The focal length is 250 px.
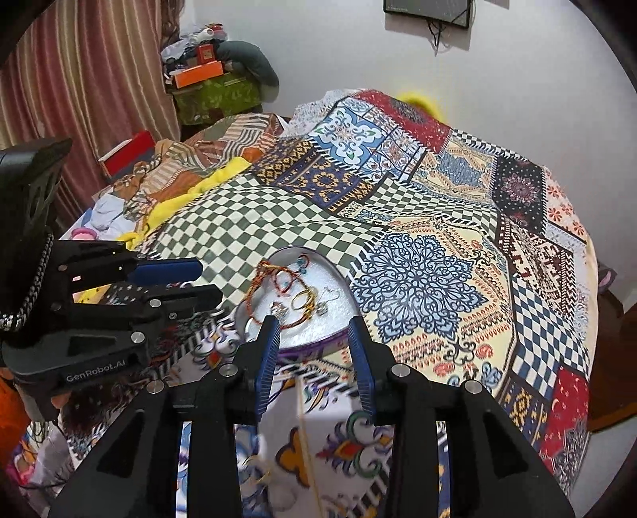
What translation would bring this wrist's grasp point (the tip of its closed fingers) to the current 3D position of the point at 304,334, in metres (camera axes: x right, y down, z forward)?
(-0.005, 0.018, 0.053)

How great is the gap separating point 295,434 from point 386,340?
0.342ft

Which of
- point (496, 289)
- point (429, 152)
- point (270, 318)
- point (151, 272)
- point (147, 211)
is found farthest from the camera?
point (147, 211)

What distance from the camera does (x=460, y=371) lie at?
144 mm

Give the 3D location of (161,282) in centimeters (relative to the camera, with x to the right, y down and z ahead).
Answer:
(-10.7, 1.4, 15.3)

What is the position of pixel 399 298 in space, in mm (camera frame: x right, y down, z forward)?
(81, 32, 211)

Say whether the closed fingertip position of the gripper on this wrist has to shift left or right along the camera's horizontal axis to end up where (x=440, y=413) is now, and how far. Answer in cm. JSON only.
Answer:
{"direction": "right", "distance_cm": 4.2}

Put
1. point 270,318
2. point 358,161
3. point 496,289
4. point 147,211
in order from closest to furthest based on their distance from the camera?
point 270,318 → point 496,289 → point 358,161 → point 147,211

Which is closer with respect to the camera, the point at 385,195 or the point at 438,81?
the point at 385,195

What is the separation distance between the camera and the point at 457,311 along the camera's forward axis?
0.190 meters

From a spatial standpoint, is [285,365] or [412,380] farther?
[285,365]

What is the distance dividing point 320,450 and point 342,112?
20.60 inches

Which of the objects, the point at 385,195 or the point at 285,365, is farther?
the point at 385,195

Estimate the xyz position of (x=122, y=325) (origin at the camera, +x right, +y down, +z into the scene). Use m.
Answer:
(-0.096, 0.032, 0.096)

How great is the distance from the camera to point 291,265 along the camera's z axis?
0.231 m

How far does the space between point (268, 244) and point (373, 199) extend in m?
0.191

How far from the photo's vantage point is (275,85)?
130.1cm

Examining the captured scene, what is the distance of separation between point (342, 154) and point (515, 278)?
0.346 m

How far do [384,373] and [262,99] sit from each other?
185.3 cm

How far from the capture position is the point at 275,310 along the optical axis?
19.9cm

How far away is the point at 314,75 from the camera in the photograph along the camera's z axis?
114.0cm

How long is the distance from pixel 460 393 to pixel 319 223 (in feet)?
0.808

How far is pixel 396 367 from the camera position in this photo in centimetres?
7.7

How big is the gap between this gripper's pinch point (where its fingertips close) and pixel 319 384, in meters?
0.063

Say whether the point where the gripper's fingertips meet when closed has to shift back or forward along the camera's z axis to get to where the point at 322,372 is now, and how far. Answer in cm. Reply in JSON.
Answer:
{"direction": "forward", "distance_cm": 4.8}

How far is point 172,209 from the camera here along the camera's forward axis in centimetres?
38.3

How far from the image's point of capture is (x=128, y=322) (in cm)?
9.8
